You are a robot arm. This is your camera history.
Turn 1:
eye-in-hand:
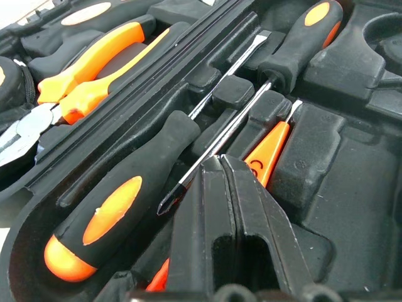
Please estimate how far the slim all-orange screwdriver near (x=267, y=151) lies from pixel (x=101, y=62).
10.9 cm
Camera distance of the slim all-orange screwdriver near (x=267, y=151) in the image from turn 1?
10.5 cm
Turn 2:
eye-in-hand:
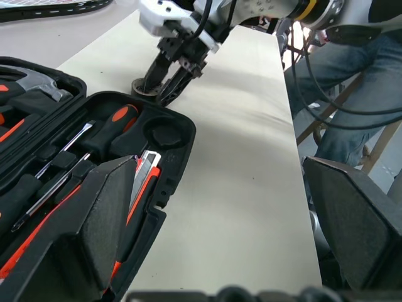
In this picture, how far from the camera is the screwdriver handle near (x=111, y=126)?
26.6 cm
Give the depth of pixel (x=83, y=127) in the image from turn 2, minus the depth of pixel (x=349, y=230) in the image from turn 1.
16.4 cm
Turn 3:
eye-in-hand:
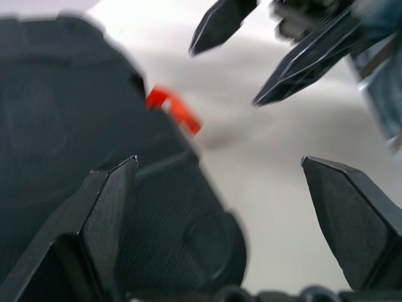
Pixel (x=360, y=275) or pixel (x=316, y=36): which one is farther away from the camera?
pixel (x=316, y=36)
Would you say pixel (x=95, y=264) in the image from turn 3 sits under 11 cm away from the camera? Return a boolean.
true
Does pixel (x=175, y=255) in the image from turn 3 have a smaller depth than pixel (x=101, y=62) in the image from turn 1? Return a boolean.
true
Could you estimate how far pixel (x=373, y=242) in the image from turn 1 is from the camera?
9.3 cm
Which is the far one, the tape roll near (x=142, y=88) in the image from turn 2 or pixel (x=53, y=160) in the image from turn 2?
the tape roll near (x=142, y=88) in the image from turn 2
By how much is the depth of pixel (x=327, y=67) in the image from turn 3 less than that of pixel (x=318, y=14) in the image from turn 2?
15.6 cm
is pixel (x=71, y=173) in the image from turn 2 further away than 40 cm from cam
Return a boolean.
false
